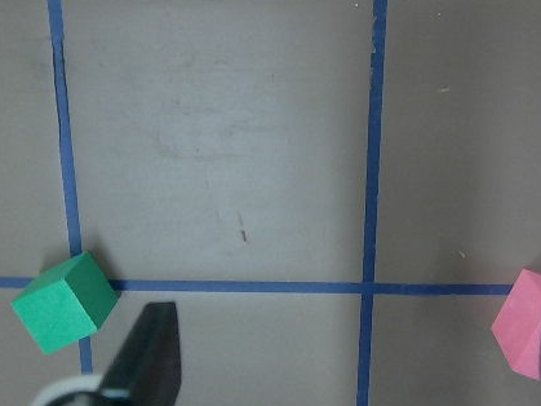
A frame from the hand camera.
- Where in the image do you see a green foam cube, and how far from the camera (in inches)? Not visible? Then just say 'N/A'.
= 63,300, 18.3 inches
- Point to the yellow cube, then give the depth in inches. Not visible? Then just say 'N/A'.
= N/A
- At which pixel can you see a pink foam cube, and how far away, in inches? Not visible? Then just say 'N/A'.
= 522,320, 18.0 inches
- What's the depth of the spot at 353,29 in this frame (inches)?
= 17.1
